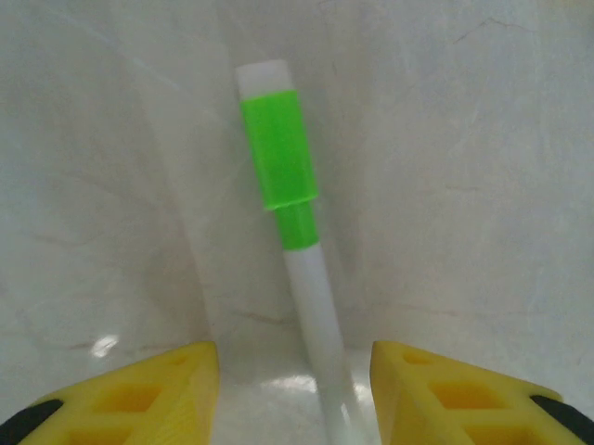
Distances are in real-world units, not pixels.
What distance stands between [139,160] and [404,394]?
0.076 m

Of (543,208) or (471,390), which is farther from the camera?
(543,208)

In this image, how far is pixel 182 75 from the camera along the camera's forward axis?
8.3cm

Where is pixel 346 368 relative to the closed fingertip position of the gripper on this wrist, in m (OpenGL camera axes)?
(0.014, -0.004, -0.006)

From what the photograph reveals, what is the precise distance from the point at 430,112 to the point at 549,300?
0.065 m

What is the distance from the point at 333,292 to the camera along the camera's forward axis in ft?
0.315

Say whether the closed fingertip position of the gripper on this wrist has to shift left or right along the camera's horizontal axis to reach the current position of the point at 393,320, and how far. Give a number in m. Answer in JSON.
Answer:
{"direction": "right", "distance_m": 0.027}

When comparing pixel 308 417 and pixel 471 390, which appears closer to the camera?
pixel 471 390

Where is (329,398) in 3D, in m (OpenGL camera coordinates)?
(0.010, -0.048, -0.100)

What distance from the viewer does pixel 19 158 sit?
0.271 ft

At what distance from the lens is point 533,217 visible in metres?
0.099

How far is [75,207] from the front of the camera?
0.086 meters

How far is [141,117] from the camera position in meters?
0.084

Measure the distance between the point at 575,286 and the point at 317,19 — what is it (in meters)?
0.102

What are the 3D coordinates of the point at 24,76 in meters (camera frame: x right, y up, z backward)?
(-0.059, 0.033, -0.080)

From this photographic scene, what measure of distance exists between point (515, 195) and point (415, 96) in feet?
0.126

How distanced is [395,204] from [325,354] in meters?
0.044

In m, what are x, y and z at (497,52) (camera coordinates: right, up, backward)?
(0.052, 0.043, -0.090)

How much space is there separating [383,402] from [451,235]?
4.6 cm

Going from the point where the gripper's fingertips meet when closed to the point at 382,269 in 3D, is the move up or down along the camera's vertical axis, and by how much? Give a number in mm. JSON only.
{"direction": "up", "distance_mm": 23}

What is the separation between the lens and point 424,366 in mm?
74

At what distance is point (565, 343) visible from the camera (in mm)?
106

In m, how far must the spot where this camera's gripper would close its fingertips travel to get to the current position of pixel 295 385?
0.011

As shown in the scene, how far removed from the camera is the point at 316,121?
0.088 meters
